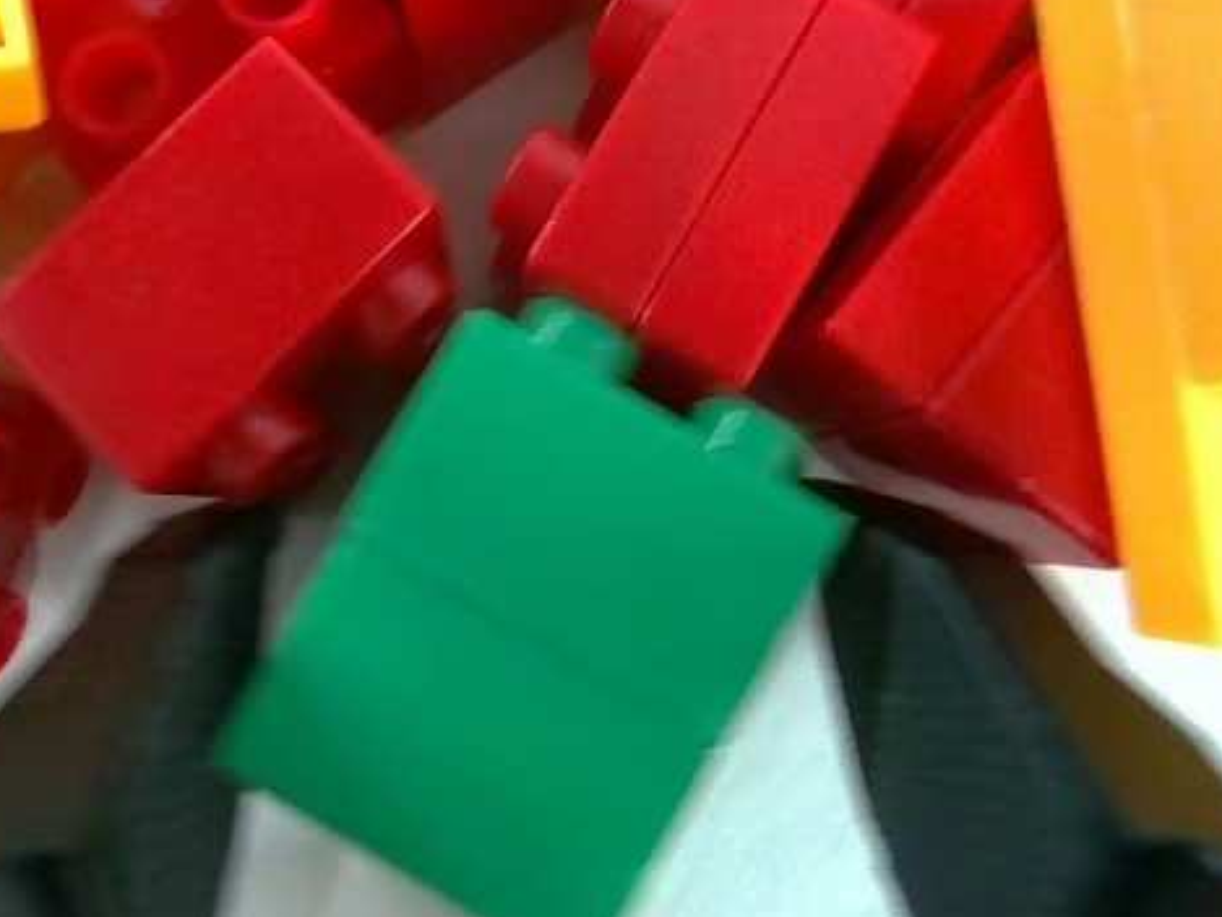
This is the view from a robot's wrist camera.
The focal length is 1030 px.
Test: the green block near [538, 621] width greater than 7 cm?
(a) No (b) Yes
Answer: (a)
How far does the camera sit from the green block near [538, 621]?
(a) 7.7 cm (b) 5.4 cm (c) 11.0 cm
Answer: (a)
